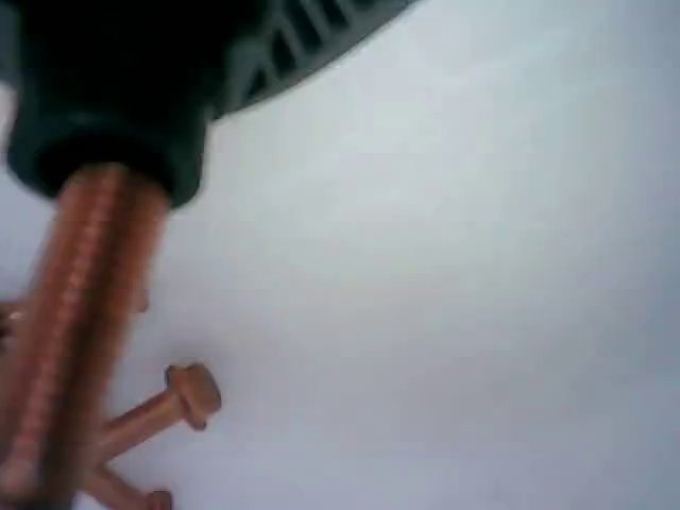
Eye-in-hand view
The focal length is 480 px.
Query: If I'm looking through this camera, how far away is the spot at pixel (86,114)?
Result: 53 mm
